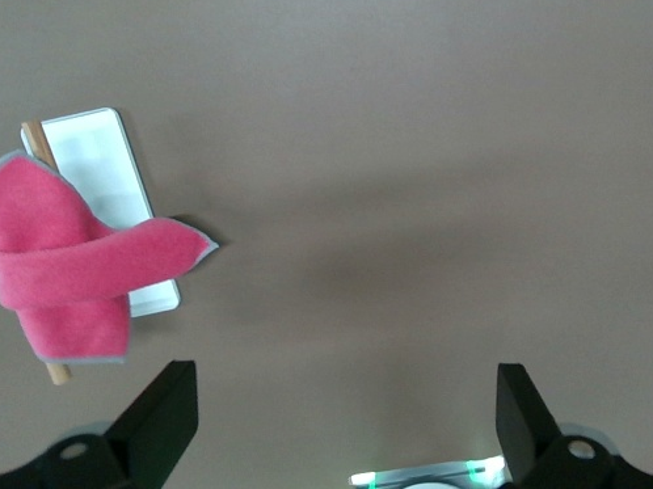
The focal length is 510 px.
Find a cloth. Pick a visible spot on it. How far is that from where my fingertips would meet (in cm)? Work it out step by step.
Where the fingertips would meet: at (349, 372), depth ≈ 16.4 cm
Cloth: at (67, 269), depth ≈ 44.9 cm
Ahead = object depth − fingertip depth = 44.9 − 16.4 = 28.5 cm
Right of the fingertips ≈ -26.9 cm
Down from the fingertips ≈ 1.7 cm
Distance = √(ahead² + right² + down²) = √(28.5² + (-26.9)² + 1.7²) = 39.2 cm
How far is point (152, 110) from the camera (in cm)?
54.8
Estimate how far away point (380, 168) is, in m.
0.568
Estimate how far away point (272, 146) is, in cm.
55.9
